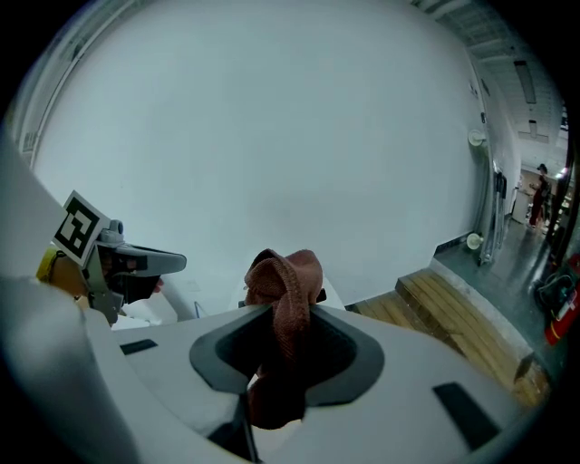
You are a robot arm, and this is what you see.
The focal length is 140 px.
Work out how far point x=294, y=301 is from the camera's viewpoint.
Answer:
9.1 cm
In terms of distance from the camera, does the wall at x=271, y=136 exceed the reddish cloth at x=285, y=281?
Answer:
yes
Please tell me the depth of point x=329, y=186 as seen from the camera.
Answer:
50.5 cm
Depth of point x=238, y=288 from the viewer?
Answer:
48.7 cm
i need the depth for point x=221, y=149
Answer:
41.3 cm
